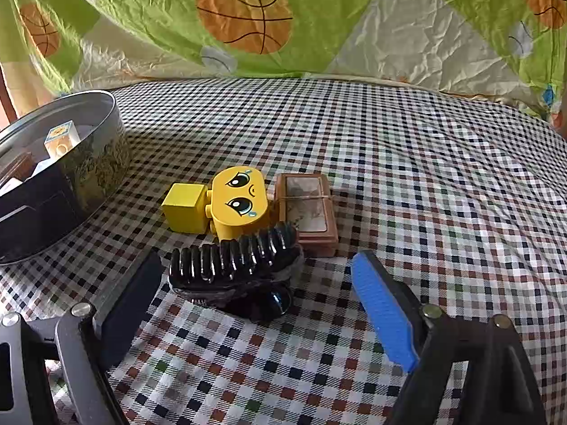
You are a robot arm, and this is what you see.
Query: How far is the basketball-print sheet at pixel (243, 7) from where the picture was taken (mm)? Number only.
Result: 376
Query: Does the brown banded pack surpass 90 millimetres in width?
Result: no
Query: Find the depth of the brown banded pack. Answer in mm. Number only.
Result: 191
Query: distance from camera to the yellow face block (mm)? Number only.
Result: 181
